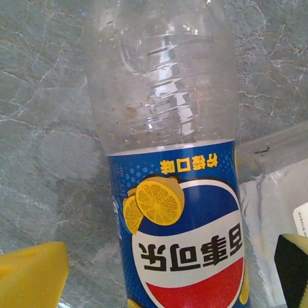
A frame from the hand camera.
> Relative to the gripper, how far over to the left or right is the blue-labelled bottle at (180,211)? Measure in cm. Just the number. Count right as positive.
+0.3
